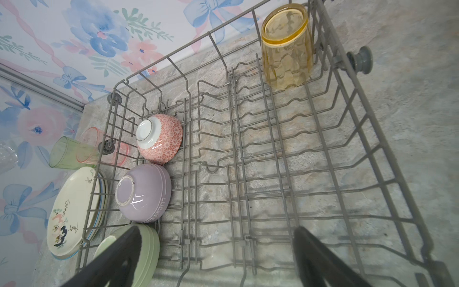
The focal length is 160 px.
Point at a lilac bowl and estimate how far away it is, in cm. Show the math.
Position in the image: (142, 194)
Opposite edges: (115, 193), (170, 193)
Size in pixels = 170 - 115 = 55 px
Actual size ≈ 10.0 cm
Depth = focal length * actual size / size in pixels = 160 * 10.0 / 55 = 29.1 cm
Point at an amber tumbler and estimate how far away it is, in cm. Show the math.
Position in the image: (286, 31)
Opposite edges: (261, 48), (312, 44)
Size in pixels = sqrt((312 - 261)^2 + (48 - 44)^2) = 51 px
Actual size ≈ 7.3 cm
Depth = focal length * actual size / size in pixels = 160 * 7.3 / 51 = 22.9 cm
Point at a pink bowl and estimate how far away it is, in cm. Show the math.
Position in the image: (160, 130)
Opposite edges: (136, 130), (180, 145)
Size in pixels = sqrt((180 - 136)^2 + (145 - 130)^2) = 46 px
Actual size ≈ 9.5 cm
Depth = focal length * actual size / size in pixels = 160 * 9.5 / 46 = 33.0 cm
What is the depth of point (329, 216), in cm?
21.8
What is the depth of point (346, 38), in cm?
27.9
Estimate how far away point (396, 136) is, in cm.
21.3
